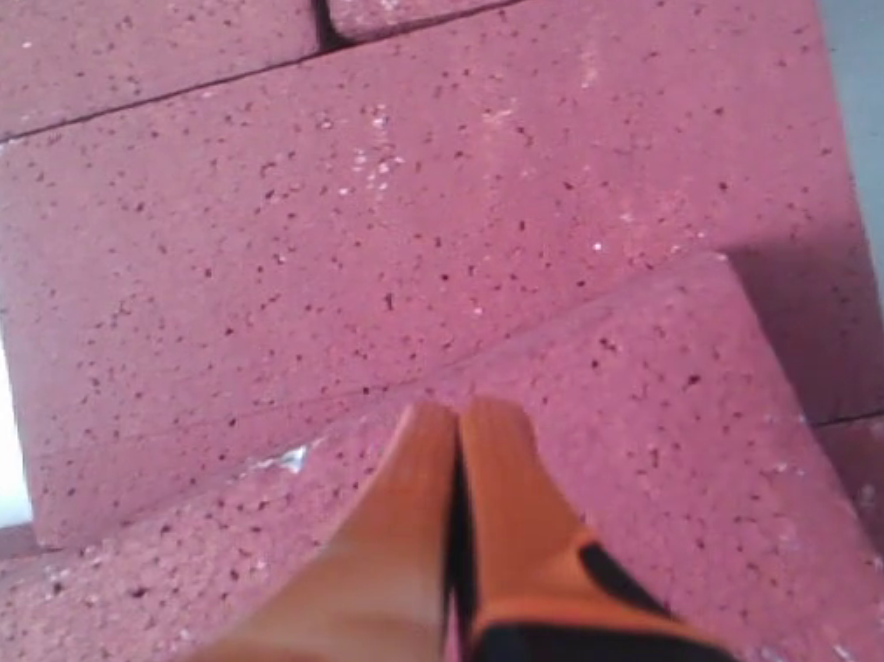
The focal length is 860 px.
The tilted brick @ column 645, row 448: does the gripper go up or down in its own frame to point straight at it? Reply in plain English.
You'd move down.
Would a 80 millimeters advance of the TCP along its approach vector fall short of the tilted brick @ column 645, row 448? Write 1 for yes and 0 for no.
0
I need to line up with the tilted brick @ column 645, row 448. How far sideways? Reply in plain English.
My estimate is 35 millimeters right.
